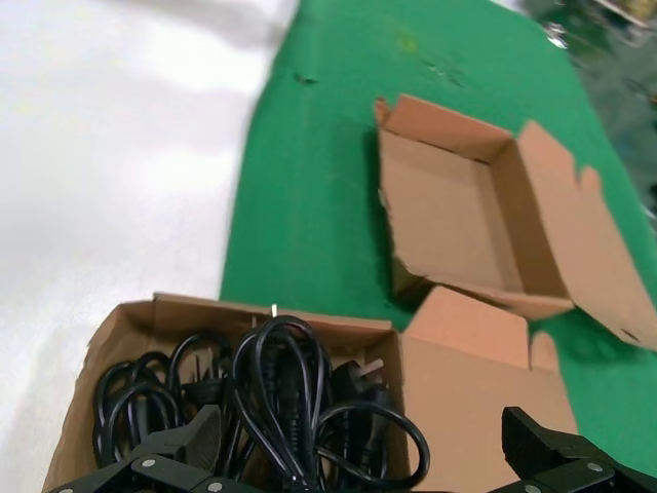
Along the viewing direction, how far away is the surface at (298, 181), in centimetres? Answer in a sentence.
The surface at (298, 181) is at a depth of 43 cm.

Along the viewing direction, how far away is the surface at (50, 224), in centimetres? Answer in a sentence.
The surface at (50, 224) is at a depth of 32 cm.

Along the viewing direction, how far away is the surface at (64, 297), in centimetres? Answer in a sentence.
The surface at (64, 297) is at a depth of 29 cm.

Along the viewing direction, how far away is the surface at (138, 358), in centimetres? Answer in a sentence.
The surface at (138, 358) is at a depth of 28 cm.

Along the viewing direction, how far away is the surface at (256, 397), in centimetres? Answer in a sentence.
The surface at (256, 397) is at a depth of 24 cm.

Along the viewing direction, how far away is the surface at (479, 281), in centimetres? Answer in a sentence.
The surface at (479, 281) is at a depth of 45 cm.

